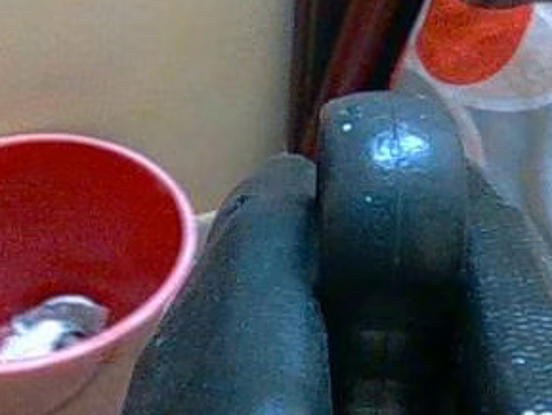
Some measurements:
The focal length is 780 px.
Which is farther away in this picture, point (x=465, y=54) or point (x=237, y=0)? point (x=237, y=0)
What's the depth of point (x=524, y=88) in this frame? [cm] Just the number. 63.2
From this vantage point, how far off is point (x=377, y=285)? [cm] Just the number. 6.7
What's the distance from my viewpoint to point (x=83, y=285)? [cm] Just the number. 89.6
